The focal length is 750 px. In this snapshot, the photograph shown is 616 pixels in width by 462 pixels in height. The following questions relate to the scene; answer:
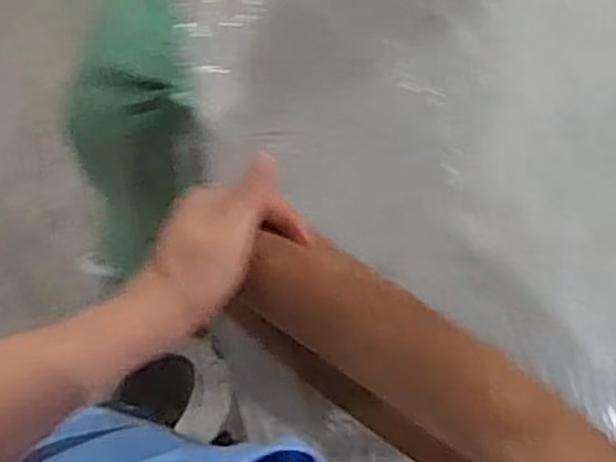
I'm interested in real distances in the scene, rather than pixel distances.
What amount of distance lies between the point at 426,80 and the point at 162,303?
40.2 centimetres

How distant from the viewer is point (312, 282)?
487mm

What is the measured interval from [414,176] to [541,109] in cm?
14.0

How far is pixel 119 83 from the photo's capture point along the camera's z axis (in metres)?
0.835

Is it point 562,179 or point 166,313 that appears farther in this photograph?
point 562,179

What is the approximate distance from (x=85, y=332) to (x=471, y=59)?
48.6cm

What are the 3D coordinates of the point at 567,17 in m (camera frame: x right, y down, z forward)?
(0.256, -0.213, 0.764)

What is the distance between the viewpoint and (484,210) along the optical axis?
74.7 cm

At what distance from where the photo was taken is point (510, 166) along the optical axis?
2.460 ft

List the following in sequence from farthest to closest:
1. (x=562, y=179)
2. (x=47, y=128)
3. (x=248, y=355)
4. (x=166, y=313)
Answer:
1. (x=47, y=128)
2. (x=562, y=179)
3. (x=248, y=355)
4. (x=166, y=313)

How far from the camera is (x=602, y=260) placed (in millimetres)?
764

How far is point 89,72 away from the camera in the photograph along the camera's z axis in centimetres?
87.4

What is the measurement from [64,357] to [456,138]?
457 mm

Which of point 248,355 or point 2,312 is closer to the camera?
point 248,355

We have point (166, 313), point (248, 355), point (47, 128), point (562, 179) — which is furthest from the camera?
point (47, 128)

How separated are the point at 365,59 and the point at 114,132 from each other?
320mm

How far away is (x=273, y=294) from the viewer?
0.502m

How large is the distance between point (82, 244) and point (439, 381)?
1043 millimetres

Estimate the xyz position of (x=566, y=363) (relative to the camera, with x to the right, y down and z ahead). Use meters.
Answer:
(0.245, 0.126, 0.742)

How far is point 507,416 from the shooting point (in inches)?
19.62

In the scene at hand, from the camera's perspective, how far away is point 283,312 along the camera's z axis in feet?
1.684

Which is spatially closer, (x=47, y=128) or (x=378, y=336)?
(x=378, y=336)

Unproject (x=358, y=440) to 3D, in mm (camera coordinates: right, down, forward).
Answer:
(45, 191, 696)
